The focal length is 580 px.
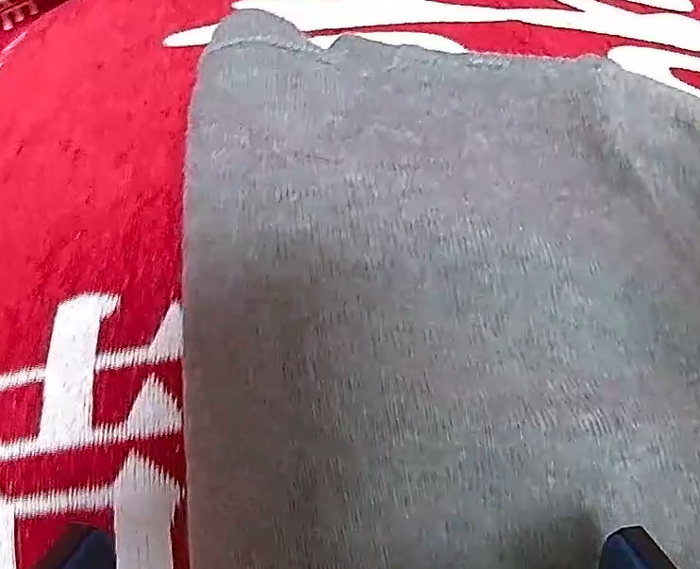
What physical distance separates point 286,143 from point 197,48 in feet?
0.544

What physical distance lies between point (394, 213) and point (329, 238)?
0.020 metres

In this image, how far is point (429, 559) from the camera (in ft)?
0.362

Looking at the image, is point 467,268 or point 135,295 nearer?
point 467,268

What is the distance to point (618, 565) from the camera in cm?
9.2

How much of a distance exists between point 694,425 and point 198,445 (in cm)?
12.2

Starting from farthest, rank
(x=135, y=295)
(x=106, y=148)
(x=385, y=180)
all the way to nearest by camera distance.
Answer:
(x=106, y=148)
(x=135, y=295)
(x=385, y=180)

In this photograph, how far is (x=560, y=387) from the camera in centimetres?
13.1

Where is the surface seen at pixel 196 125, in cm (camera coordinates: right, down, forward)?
(-5.0, -5.3, 18.3)

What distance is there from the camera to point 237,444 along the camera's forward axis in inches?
4.87

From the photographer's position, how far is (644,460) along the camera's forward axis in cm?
12.1

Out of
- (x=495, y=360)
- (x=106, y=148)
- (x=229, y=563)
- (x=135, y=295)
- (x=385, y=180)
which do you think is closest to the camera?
(x=229, y=563)

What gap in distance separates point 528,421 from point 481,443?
13 millimetres

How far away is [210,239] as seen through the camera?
15.0cm

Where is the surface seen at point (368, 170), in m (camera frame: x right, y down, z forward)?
(0.005, -0.033, 0.168)

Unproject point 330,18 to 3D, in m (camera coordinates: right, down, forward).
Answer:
(-0.011, -0.155, 0.313)

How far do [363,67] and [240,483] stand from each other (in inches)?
6.33

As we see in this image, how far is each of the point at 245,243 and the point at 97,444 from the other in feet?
0.280

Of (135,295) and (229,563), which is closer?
(229,563)

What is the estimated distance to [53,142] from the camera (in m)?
0.260

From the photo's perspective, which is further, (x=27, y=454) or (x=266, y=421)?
(x=27, y=454)

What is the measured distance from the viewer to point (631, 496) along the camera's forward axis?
0.116 m

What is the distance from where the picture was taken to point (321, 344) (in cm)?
13.3
